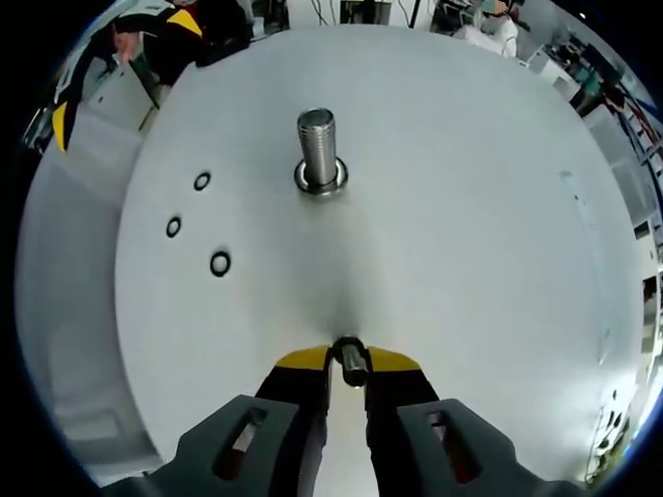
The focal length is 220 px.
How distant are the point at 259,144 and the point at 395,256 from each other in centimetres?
14.6

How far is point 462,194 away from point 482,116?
0.142 metres

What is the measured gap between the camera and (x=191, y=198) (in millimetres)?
154

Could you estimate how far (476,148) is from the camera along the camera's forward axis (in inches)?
6.66

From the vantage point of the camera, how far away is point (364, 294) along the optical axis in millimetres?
135

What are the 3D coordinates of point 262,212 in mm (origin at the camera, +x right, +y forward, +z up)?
(-55, 149, 29)

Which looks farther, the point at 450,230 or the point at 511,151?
the point at 511,151

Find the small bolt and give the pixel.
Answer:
(349,360)

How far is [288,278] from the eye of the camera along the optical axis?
0.137 metres

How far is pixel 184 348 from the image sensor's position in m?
0.123

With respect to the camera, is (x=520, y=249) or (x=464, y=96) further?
(x=464, y=96)

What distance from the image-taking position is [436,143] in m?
0.168

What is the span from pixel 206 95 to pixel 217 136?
0.112 m

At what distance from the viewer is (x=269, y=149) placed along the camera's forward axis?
0.165m

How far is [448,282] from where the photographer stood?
0.447 feet

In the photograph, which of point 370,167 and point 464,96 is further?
point 464,96

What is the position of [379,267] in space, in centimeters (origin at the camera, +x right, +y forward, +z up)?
(2.6, 13.9, -0.9)

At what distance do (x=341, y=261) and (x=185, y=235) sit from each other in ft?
0.412
